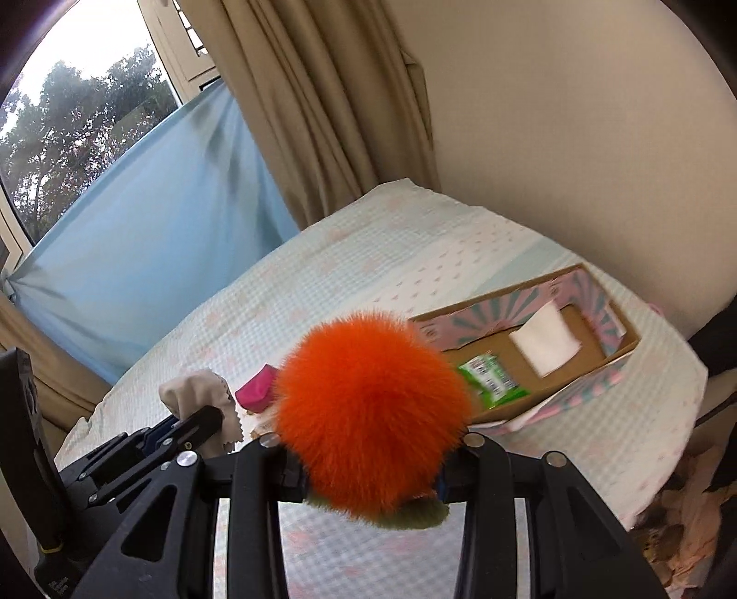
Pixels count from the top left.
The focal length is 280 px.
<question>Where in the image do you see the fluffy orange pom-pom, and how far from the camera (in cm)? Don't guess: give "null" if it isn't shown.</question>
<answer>(x=373, y=414), 7.5 cm</answer>
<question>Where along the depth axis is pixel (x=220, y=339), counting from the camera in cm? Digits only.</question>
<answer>66.5</answer>
